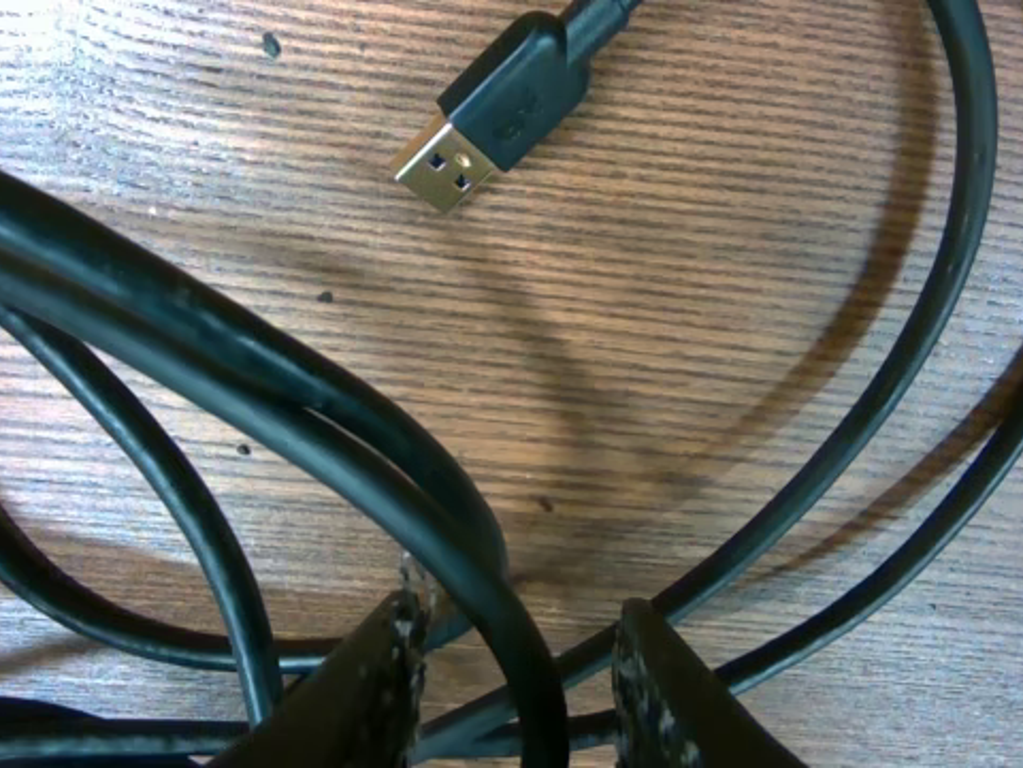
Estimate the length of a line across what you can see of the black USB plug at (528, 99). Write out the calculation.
True size ≈ 1.5 cm
Edge pixels: (482, 54), (555, 126)
Size in pixels = √((555 − 482)² + (126 − 54)²) = 103 px
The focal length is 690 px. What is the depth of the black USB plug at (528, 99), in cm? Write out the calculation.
Distance = focal length × true size ÷ size in pixels = 690 × 1.5 ÷ 103 = 10.0 cm
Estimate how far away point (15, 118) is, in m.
0.11
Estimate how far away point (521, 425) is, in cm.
12.9
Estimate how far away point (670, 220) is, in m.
0.12
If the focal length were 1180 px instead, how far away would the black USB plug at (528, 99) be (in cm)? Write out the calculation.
Distance = focal length × true size ÷ size in pixels = 1180 × 1.5 ÷ 103 = 17.2 cm
